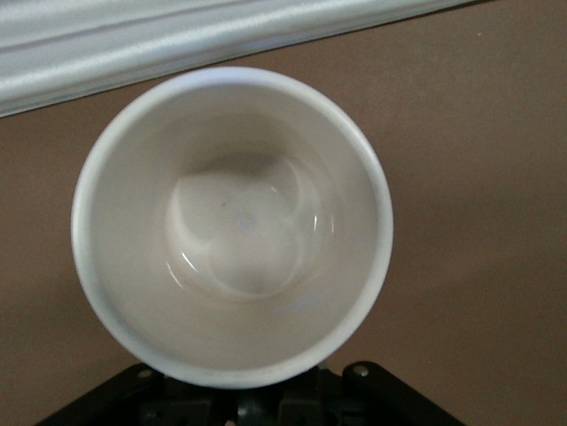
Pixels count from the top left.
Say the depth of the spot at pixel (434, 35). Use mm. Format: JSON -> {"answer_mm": 201}
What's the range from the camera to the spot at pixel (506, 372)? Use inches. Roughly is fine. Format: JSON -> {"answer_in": 8}
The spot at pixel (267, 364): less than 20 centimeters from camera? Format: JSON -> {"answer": true}
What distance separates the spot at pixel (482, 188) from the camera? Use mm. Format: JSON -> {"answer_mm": 208}
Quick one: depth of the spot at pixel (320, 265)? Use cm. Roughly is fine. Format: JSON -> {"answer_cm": 18}
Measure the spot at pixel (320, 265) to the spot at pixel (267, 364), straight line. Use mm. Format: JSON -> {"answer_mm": 79}
